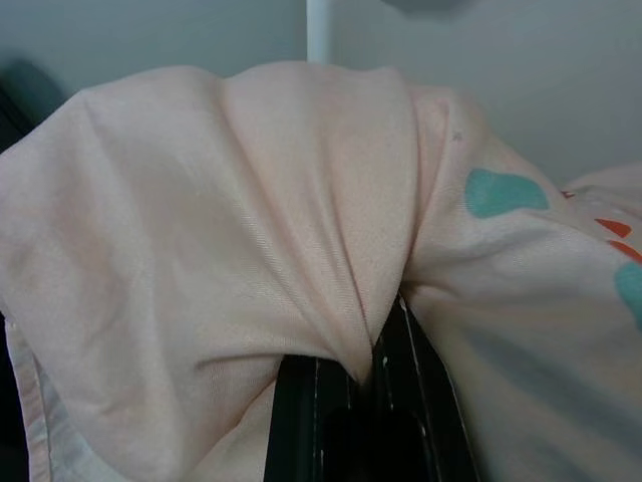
| pixel <400, 106> depth | 9.5 centimetres |
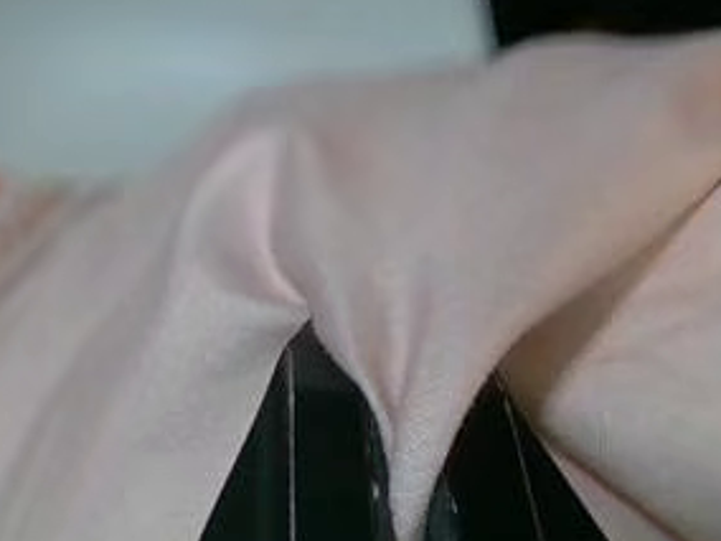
| pixel <562, 156> depth | 11.0 centimetres |
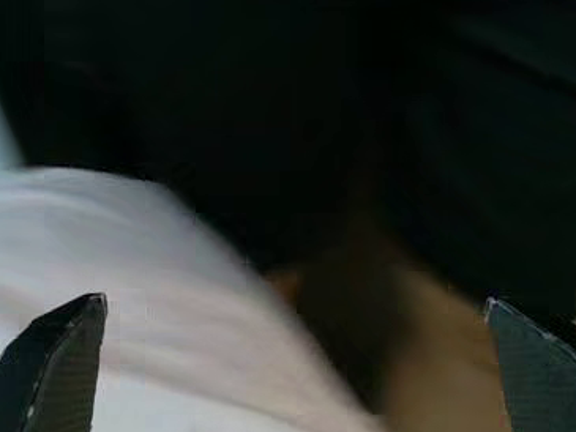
| pixel <565, 399> depth | 8.4 centimetres |
